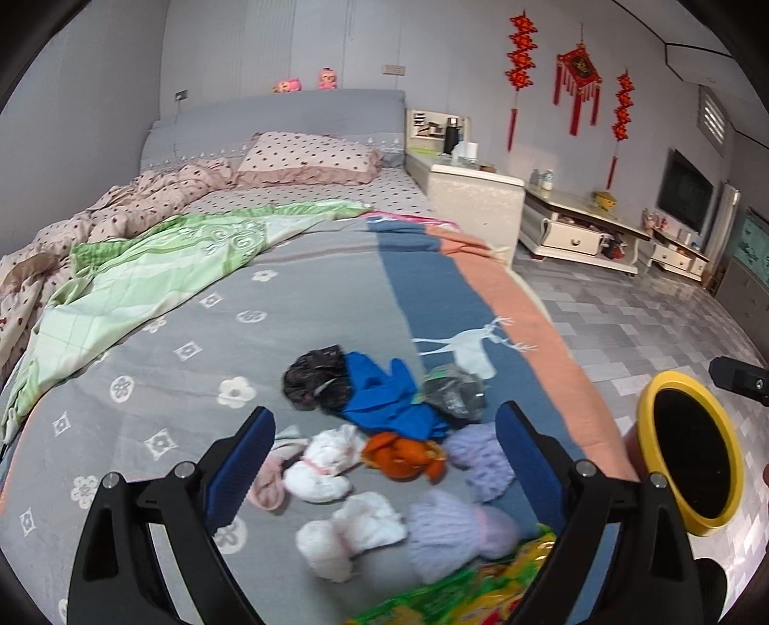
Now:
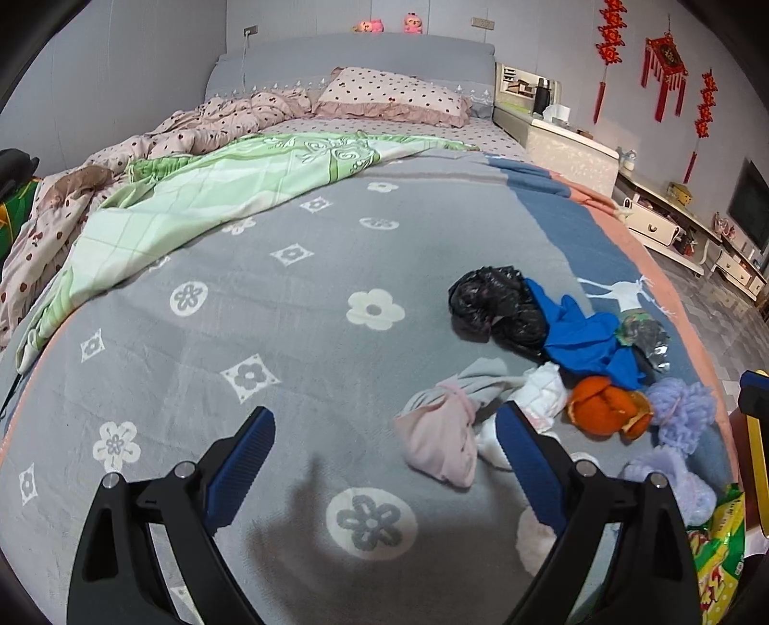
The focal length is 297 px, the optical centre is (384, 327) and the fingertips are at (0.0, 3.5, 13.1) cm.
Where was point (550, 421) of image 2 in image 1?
[333, 469]
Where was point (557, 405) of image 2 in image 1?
[341, 457]
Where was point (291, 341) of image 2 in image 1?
[185, 419]
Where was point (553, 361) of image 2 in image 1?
[352, 422]
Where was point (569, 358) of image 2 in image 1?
[364, 419]
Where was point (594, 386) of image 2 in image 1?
[381, 440]
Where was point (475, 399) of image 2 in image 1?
[273, 455]
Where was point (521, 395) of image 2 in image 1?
[309, 451]
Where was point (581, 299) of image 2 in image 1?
[411, 359]
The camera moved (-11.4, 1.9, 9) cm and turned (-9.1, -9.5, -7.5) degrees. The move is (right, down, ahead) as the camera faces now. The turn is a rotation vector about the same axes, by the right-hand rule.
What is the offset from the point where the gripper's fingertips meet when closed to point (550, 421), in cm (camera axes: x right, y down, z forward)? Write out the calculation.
Match in image 1: (333, 469)
Lens distortion: too large to triangulate
Estimated depth ~ 14.9 cm
Right of the camera ~ 9.8 cm
Down from the camera ~ 5.5 cm
Offset = (right, down, depth) - fingertips = (9.8, 5.5, 14.9) - (0.0, 3.5, 13.1) = (9.8, 2.0, 1.8) cm
Between the fingers? no
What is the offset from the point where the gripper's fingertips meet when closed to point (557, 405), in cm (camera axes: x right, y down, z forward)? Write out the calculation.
Match in image 1: (341, 457)
Lens distortion: too large to triangulate
Estimated depth ~ 16.1 cm
Right of the camera ~ 11.0 cm
Down from the camera ~ 4.9 cm
Offset = (right, down, depth) - fingertips = (11.0, 4.9, 16.1) - (0.0, 3.5, 13.1) = (11.0, 1.4, 3.0) cm
Between the fingers? no
